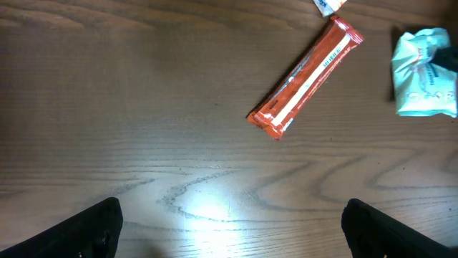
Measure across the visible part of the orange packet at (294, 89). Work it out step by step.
Real span ≈ 17.2 cm
Endpoints: (262, 128), (350, 25)
Apparent span = √((350 - 262)² + (128 - 25)²) = 135 px
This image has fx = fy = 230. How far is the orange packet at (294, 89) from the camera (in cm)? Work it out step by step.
Distance from the camera = focal length · real span / apparent span = 230 · 17.2 / 135 = 29.3 cm
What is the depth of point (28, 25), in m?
0.243
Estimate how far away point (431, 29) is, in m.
0.337
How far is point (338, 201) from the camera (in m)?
0.351
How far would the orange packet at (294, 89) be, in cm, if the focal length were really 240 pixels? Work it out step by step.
Distance from the camera = focal length · real span / apparent span = 240 · 17.2 / 135 = 30.6 cm
